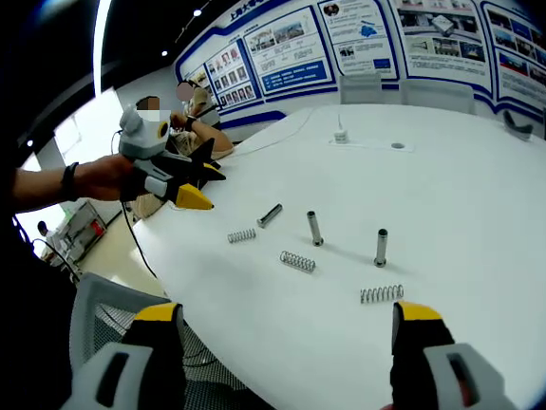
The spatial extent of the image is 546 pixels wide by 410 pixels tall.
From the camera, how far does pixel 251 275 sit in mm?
284

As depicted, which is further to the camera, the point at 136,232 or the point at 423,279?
the point at 136,232

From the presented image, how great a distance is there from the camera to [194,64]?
10.215ft

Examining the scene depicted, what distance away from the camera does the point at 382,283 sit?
0.203 m

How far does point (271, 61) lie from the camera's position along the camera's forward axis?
87.39 inches

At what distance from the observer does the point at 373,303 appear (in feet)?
0.617

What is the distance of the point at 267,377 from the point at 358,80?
87.47 inches

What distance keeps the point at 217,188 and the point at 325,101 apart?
2192mm

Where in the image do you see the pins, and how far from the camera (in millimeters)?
(271, 214), 374 millimeters

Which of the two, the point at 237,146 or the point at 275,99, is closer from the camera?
the point at 237,146

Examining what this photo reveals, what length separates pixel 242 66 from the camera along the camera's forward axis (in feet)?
8.370

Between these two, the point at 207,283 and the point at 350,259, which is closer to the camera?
the point at 350,259

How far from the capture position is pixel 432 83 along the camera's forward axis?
616 millimetres

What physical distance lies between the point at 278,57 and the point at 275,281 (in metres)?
2.770

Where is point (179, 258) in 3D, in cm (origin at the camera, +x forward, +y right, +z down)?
(37.4, -19.5, 10.9)

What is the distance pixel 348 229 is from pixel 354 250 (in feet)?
0.142

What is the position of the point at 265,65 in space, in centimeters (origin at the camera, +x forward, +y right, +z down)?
(231.2, -14.6, -196.6)

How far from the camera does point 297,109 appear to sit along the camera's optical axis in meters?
2.540
